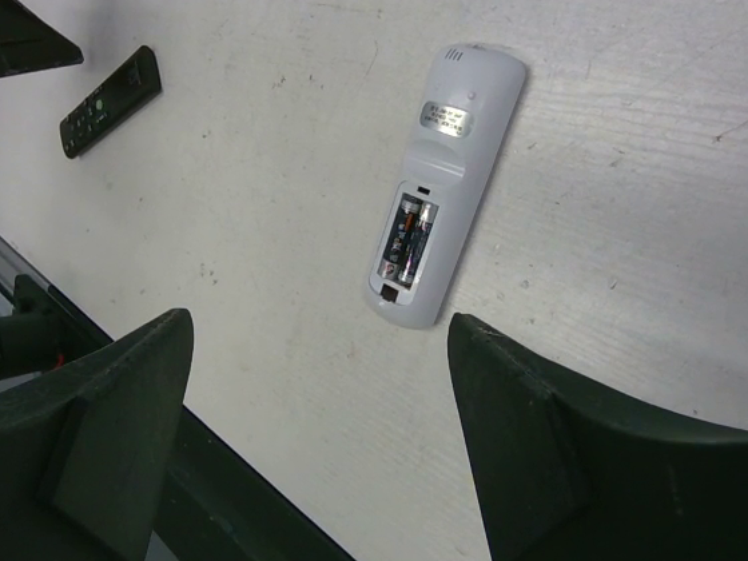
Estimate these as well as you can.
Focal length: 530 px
<question>Seen from the wrist camera, is moving the long black remote toward the white remote control a move to the right or to the left?</question>
<answer>Right</answer>
<question>Is the width of the white remote control too great for fingers that open to 80 millimeters?</question>
<answer>No</answer>
<question>Which way, closer to the camera or farther from it, must the long black remote be carried to arrive at the white remote control?</question>
<answer>Closer</answer>
